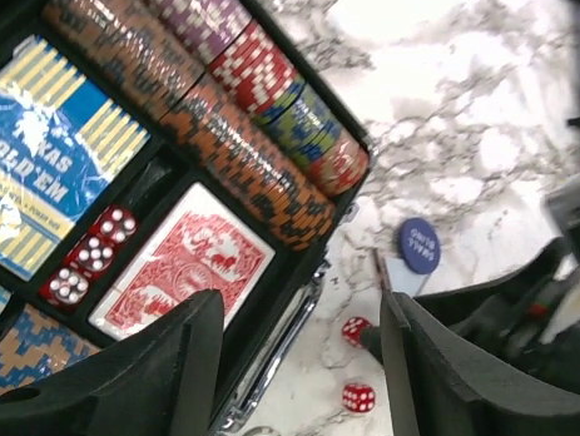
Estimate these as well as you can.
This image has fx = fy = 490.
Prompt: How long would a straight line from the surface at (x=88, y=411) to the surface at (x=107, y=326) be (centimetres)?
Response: Approximately 19.3 cm

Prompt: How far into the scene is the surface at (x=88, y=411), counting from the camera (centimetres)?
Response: Approximately 6.5 cm

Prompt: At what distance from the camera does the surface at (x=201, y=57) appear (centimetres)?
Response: Approximately 27.1 cm

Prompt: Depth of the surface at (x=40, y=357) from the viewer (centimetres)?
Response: Approximately 20.9 cm

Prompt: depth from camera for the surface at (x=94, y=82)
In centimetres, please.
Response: Approximately 24.7 cm

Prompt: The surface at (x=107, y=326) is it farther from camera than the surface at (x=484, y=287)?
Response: No

